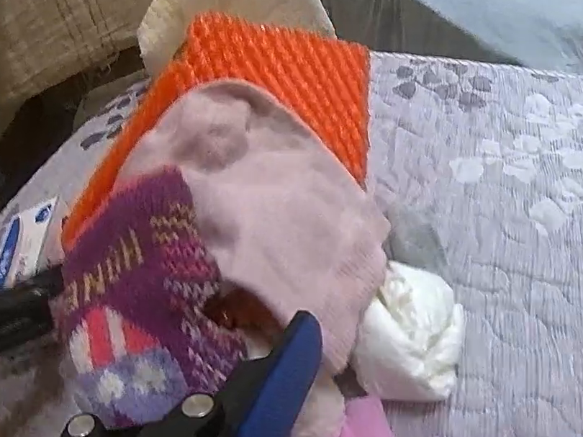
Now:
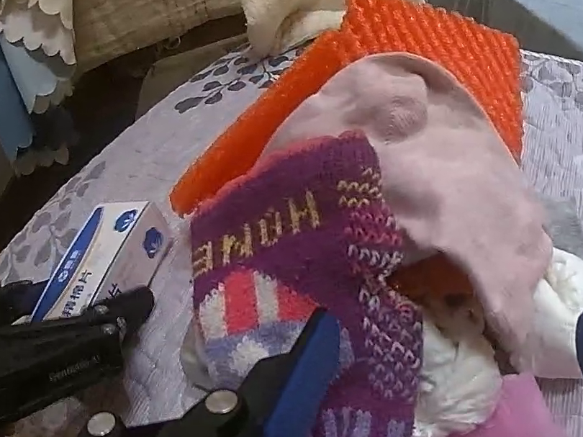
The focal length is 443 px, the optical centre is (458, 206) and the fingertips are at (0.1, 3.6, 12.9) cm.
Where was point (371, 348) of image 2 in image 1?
[198, 377]
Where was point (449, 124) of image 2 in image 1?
[271, 147]
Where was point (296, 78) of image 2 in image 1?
[145, 114]
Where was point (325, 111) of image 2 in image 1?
[158, 146]
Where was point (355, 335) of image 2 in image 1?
[184, 365]
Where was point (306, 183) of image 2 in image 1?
[129, 222]
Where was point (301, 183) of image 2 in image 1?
[126, 221]
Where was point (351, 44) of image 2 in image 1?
[188, 75]
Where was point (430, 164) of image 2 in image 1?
[240, 192]
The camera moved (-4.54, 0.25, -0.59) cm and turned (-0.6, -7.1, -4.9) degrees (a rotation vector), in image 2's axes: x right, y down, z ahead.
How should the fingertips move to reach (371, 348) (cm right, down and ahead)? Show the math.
In image 1: (198, 377)
Lens distortion: too large to triangulate
Depth ~ 13.3 cm
Right of the camera ~ -2.7 cm
Down from the camera ~ 4.5 cm
From the fingertips = (right, down, depth) - fingertips = (-2.7, 4.5, 13.3) - (0.1, 3.6, 12.9) = (-2.8, 0.9, 0.4) cm
Would closing now pinch that exact spot? maybe
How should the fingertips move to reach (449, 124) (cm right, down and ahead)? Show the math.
In image 1: (271, 147)
Lens distortion: too large to triangulate
Depth ~ 16.8 cm
Right of the camera = (x - centre x) * depth / focal length = (449 - 458) * 16.8 / 443 = -0.3 cm
Down from the camera = (y - centre y) * depth / focal length = (124 - 206) * 16.8 / 443 = -3.1 cm
From the fingertips = (right, down, depth) - fingertips = (-0.3, -3.1, 16.8) - (0.1, 3.6, 12.9) = (-0.4, -6.7, 3.9) cm
Would closing now pinch that exact spot? no
